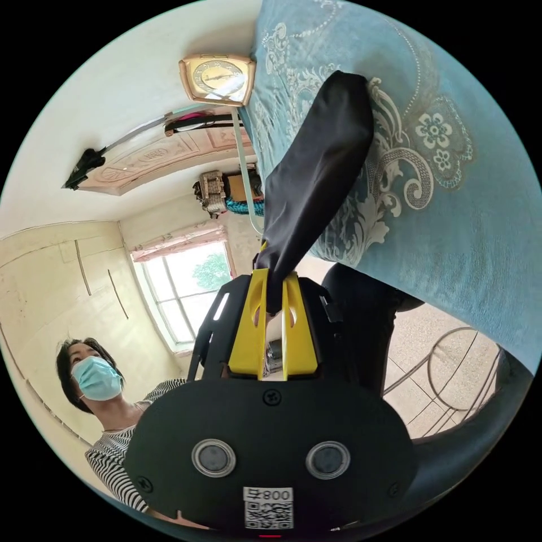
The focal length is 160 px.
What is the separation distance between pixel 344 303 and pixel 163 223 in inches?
116.57

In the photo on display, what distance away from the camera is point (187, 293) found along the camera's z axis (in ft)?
9.521

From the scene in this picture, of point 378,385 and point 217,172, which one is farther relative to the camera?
point 217,172

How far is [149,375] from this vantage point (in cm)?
212.1

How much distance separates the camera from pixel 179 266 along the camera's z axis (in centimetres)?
268.0

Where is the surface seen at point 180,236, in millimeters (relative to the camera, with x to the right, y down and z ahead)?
(-1521, -620, 2296)

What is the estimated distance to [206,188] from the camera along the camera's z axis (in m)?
1.609

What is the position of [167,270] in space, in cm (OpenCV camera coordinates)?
(-204.0, -7.9, 266.0)

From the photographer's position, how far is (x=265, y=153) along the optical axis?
0.522m

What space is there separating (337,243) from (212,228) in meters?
2.506

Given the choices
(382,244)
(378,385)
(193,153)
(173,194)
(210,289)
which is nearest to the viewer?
(382,244)

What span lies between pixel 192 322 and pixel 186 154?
3132mm

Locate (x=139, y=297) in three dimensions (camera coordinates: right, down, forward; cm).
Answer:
(-268.3, 45.0, 249.9)

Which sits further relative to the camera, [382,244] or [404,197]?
[382,244]

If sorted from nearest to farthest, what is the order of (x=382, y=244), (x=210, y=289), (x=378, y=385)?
1. (x=382, y=244)
2. (x=378, y=385)
3. (x=210, y=289)

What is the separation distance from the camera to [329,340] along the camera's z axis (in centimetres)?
6.8

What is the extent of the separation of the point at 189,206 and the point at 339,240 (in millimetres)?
2699

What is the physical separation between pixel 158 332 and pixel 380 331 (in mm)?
3955

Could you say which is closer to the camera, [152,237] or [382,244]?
[382,244]

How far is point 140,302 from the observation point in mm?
2514

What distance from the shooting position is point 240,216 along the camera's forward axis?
2457 millimetres

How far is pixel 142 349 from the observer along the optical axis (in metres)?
2.196

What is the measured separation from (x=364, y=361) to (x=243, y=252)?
2607 mm
